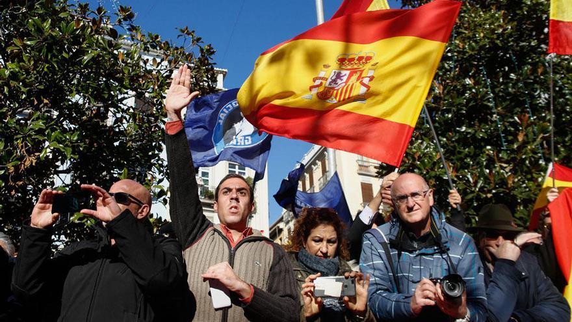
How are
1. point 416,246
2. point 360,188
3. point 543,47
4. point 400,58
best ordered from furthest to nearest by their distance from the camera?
point 360,188, point 543,47, point 400,58, point 416,246

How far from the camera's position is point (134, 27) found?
6.98 metres

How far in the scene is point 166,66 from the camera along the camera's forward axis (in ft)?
23.6

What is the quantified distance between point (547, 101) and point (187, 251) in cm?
630

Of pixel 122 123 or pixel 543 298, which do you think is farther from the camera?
pixel 122 123

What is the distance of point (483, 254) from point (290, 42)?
9.00 feet

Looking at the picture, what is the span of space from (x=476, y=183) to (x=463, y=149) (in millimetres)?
567

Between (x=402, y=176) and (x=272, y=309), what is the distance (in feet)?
4.56

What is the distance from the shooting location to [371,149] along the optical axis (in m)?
4.11

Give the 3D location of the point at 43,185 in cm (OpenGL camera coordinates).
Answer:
(-296, -30, -575)

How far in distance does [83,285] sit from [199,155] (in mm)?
3545

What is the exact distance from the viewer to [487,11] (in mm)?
8289

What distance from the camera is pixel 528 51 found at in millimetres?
7629

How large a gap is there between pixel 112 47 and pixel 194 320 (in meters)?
4.38

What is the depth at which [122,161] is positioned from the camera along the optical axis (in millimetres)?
6117

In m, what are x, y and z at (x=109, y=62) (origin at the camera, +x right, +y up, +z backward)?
(-2.26, 1.27, -6.03)

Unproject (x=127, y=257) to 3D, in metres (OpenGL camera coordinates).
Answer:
(-0.85, -0.52, -2.51)

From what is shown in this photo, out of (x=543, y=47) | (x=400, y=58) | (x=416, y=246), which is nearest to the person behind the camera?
(x=416, y=246)

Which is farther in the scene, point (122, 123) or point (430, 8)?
point (122, 123)

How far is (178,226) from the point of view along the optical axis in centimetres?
308

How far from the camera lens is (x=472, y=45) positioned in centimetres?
765

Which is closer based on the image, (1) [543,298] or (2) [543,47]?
(1) [543,298]

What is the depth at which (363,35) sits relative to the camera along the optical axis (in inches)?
185
